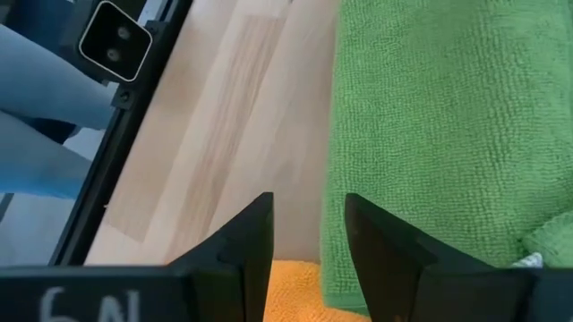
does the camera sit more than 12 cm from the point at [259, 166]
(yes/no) yes
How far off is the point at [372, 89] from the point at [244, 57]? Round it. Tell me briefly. Somewhere around 10 cm.
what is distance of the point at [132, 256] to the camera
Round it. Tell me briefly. About 20 cm from the camera.
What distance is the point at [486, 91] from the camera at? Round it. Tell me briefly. The point at [486, 91] sits about 12 cm away.
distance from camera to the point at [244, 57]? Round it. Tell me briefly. Depth: 21 cm.
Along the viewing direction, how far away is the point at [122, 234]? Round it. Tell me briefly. I'd say 21 cm.
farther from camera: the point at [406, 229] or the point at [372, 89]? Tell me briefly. That's the point at [372, 89].
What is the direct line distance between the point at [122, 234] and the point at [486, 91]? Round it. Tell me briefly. It comes to 24 cm.
